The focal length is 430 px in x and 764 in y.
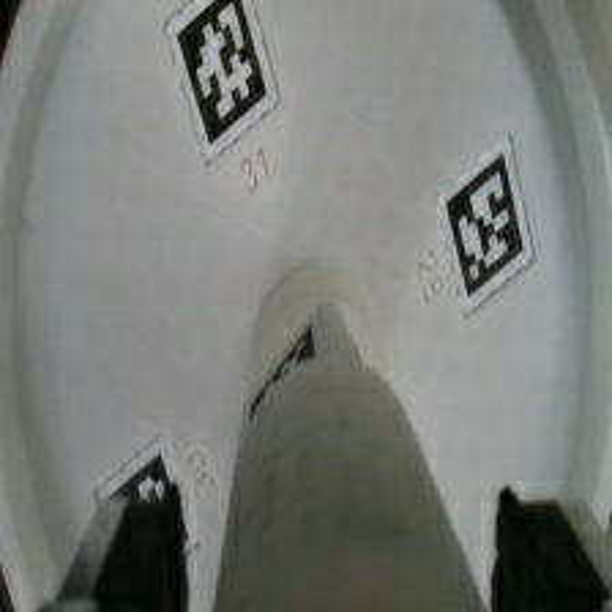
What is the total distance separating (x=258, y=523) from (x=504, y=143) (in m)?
0.112

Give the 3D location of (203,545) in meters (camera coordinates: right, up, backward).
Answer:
(-0.037, -0.047, -0.149)

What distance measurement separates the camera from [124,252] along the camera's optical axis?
13.4 centimetres

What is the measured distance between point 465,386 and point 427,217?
3.6 centimetres

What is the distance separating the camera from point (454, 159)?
0.137 metres

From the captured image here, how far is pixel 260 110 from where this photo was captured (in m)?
0.131

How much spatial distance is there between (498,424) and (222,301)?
0.097 metres

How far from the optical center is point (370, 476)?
0.062m

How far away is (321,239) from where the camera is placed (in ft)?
0.450

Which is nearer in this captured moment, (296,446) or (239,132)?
(296,446)

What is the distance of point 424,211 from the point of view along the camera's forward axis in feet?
0.454

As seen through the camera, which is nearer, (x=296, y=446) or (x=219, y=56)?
(x=296, y=446)

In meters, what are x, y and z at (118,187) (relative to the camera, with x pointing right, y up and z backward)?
(-0.058, 0.019, -0.131)

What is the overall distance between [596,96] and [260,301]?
10.5 centimetres

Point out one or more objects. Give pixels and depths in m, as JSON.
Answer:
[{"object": "tagged disc", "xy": [110, 247], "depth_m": 0.133}, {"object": "leg", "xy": [342, 465], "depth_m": 0.062}]

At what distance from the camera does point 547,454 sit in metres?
0.152

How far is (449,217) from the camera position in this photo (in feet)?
0.456
